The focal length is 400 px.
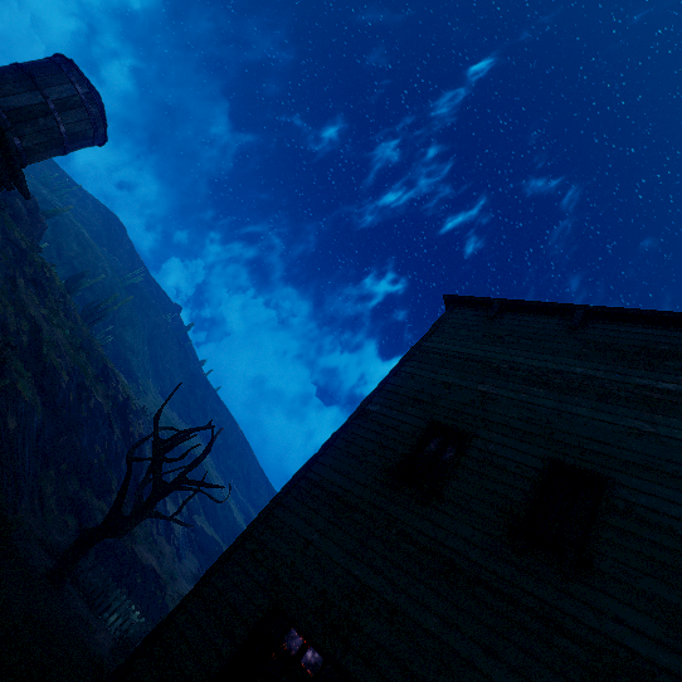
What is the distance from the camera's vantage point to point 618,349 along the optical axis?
7633 mm

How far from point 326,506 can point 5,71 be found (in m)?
13.9

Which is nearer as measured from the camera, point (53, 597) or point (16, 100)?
point (16, 100)

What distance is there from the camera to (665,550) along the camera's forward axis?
191 inches

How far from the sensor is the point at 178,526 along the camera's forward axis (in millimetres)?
37407

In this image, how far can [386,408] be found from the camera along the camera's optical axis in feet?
27.2

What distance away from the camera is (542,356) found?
8.10 meters

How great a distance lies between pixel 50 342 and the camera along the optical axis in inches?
869

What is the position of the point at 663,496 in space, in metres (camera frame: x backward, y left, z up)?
(-5.32, -4.11, -1.96)

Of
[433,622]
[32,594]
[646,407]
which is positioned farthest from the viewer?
[32,594]

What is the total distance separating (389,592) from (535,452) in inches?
118

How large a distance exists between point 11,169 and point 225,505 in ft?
189

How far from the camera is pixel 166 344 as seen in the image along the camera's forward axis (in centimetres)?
7939

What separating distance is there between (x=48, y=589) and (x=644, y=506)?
47.3 ft

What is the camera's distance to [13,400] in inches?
594

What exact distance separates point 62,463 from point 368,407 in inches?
763

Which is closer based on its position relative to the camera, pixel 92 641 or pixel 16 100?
pixel 16 100

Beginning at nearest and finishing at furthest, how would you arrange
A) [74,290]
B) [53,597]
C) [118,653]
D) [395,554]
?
[395,554]
[53,597]
[118,653]
[74,290]

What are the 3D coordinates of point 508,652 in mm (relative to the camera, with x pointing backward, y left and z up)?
(-4546, -1800, -3325)

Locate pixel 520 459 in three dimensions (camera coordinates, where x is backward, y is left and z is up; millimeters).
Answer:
(-6382, -2768, -1817)

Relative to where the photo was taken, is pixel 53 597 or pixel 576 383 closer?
pixel 576 383

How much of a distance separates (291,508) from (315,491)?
0.49 meters

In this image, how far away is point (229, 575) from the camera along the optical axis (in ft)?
20.7
